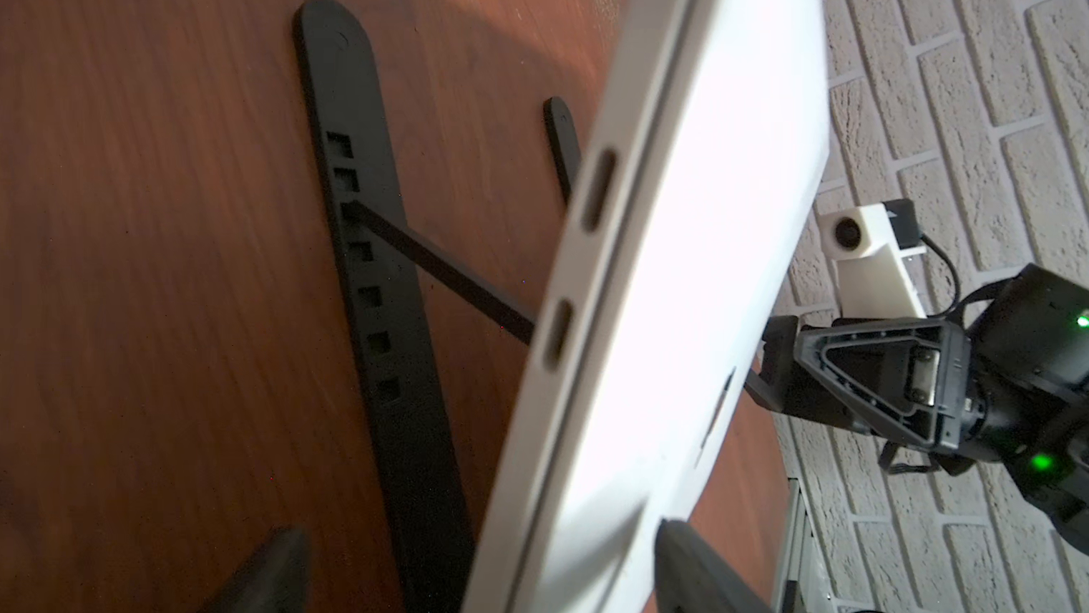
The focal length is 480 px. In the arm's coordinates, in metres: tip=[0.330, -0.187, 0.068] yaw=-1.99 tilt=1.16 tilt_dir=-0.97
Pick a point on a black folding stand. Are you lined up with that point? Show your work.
Black folding stand: at (375, 240)
Going straight down, the gripper lands at: (485, 540)
Error right in the picture ≈ 0.002 m
Error up in the picture ≈ 0.079 m
Picture right, in the arm's axes = (cos(yaw), sin(yaw)) = (cos(-1.99), sin(-1.99)) = (-0.407, -0.913)
Picture up, in the arm's axes = (-sin(yaw), cos(yaw)) = (0.913, -0.407)
Move = error right · picture right + error up · picture up = 0.002 · (-0.407, -0.913) + 0.079 · (0.913, -0.407) = (0.071, -0.034) m
New position = tip + move = (0.330, -0.187) + (0.071, -0.034) = (0.401, -0.221) m
Length of the move = √(0.071² + (-0.034)²) = 0.079 m
Lined up (within 0.02 m)? 0.079 ≥ 0.02, so no
